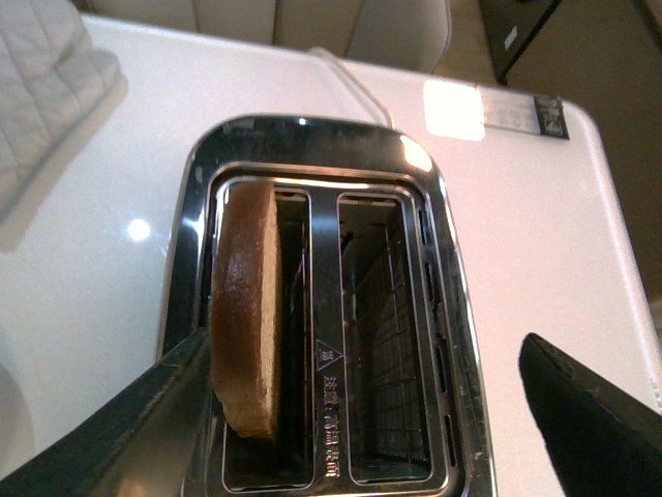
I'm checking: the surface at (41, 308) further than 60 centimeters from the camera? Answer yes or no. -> No
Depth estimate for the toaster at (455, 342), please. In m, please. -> 0.225
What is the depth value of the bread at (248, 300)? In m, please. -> 0.152
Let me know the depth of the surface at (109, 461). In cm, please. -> 6.1
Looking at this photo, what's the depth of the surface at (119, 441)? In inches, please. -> 2.5
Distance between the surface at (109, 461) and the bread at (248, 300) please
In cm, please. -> 9.2
